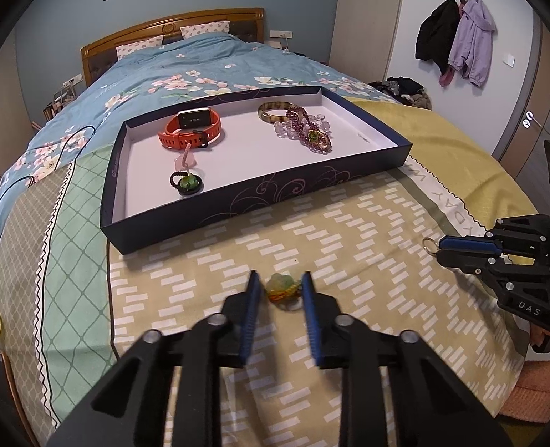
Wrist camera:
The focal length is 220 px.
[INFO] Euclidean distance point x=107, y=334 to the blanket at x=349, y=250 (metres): 0.172
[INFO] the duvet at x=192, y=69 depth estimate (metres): 0.709
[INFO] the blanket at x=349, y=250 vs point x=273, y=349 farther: blanket at x=349, y=250
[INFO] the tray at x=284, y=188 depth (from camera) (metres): 0.160
